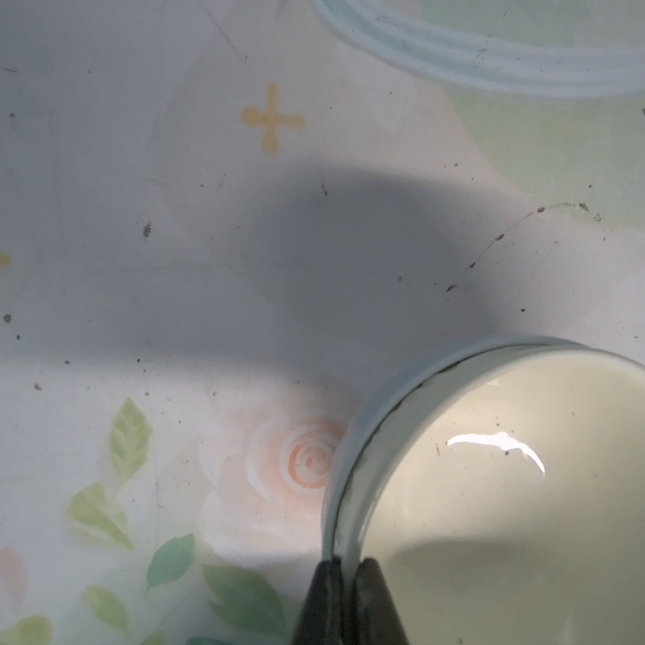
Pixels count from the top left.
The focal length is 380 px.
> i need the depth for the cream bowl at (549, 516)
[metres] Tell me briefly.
0.137 m or so.
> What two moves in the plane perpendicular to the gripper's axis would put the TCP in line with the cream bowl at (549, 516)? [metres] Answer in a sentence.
Move 0.073 m right and 0.025 m down.
